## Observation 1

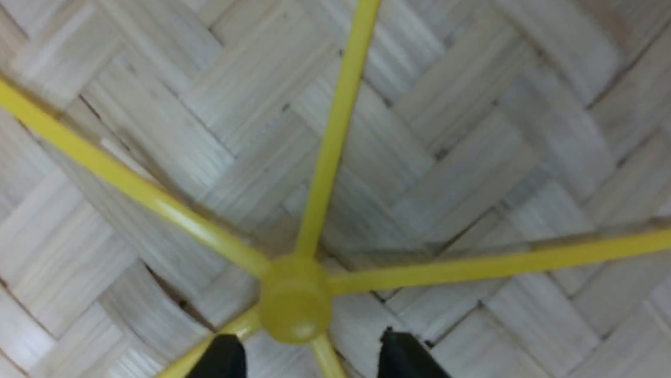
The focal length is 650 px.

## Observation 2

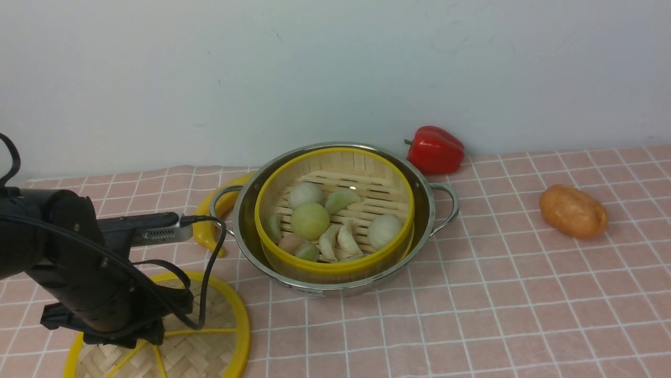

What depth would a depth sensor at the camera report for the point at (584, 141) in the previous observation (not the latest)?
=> Relative to the camera, the point at (584, 141) in the previous observation (not the latest) sits at a depth of 5.2 inches.
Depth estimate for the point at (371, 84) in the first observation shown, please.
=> The point at (371, 84) in the first observation shown is at a depth of 4.9 inches.
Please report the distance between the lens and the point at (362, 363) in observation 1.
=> In camera coordinates, the point at (362, 363) in observation 1 has a depth of 5.4 inches.
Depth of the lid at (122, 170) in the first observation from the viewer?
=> The lid at (122, 170) in the first observation lies at roughly 4.9 inches from the camera.
